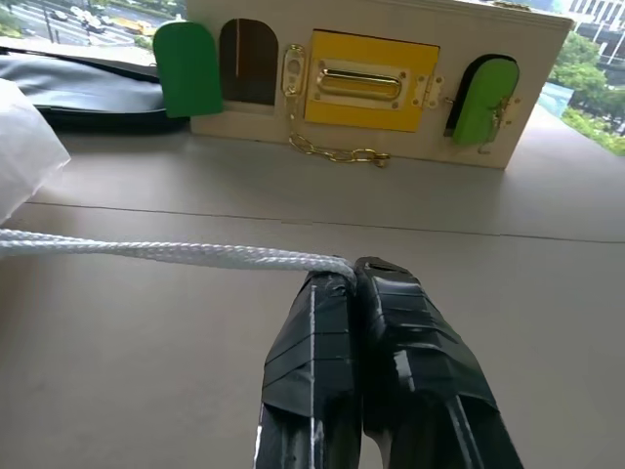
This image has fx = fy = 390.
(1) From where this photo was taken, how far away is the point at (140, 171)? Give it in millimetres. Format: JSON
Solution: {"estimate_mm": 308}
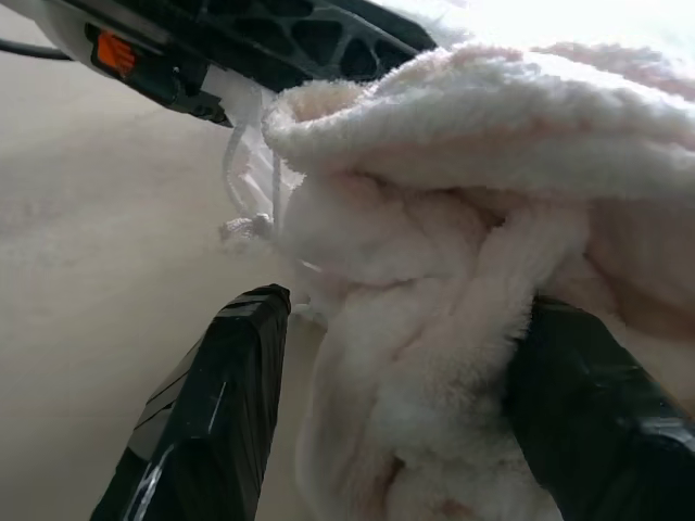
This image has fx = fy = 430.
(2) From where this photo was taken, how far away is the point at (460, 48)? Give it in millimetres. Format: JSON
Solution: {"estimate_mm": 63}
